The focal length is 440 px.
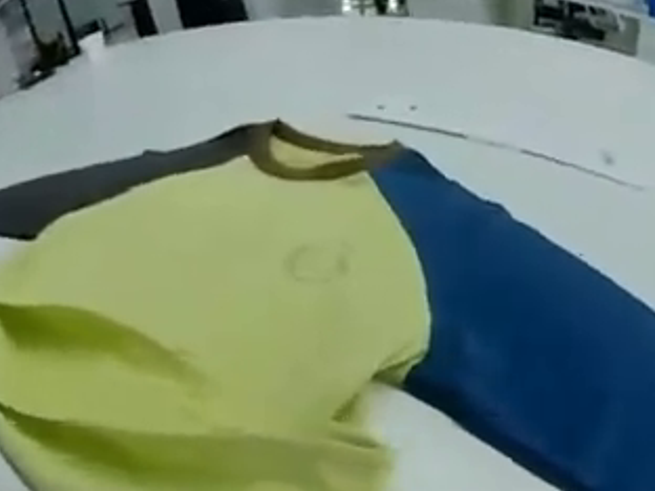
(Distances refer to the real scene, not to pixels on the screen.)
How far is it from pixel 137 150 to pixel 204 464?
1.316 feet

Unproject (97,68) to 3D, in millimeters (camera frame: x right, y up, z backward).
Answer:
(-625, 529, -1066)

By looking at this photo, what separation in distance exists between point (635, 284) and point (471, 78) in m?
0.37

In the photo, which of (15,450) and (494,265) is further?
(494,265)

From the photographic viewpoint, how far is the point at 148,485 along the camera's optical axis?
14.9 cm

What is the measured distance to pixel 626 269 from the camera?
0.762 feet

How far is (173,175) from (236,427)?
0.916 ft

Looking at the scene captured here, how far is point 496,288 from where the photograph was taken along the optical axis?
22.7 cm

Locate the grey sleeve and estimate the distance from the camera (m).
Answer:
(78, 187), 0.412 m

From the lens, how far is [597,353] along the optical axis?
18.5 centimetres

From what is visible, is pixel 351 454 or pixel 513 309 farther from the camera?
pixel 513 309

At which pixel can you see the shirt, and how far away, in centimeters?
(206, 343), 21.4 centimeters

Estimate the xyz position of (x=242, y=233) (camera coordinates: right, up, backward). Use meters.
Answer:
(-0.056, 0.008, -0.291)

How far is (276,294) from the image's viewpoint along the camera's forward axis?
240 mm

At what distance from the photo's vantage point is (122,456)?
157 millimetres

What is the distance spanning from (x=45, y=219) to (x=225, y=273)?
0.25 meters

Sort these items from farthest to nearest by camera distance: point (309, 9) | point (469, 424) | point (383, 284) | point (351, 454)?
point (309, 9)
point (383, 284)
point (469, 424)
point (351, 454)

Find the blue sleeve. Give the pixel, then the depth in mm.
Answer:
(603,387), 170 mm

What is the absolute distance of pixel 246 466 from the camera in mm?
152

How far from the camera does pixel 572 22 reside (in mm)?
3408
